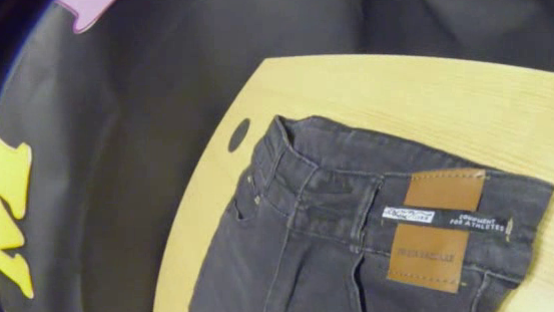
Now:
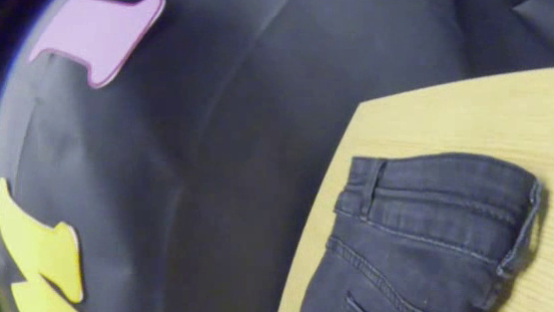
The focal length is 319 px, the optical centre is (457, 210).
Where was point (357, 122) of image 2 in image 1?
[261, 74]
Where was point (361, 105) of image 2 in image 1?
[266, 60]
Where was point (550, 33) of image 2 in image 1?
[447, 18]
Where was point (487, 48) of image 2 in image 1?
[381, 24]
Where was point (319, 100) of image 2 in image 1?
[234, 53]
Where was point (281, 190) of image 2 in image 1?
[190, 122]
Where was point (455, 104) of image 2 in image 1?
[310, 72]
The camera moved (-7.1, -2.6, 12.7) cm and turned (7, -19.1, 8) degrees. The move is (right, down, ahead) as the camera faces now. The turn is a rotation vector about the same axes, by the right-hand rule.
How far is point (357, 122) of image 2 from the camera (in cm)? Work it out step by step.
Same point in image 1: (261, 74)
Lens distortion: too large to triangulate
Estimated depth ≈ 40.0 cm
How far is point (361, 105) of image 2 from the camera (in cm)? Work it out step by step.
Same point in image 1: (266, 60)
Lens distortion: too large to triangulate
Estimated depth ≈ 42.7 cm
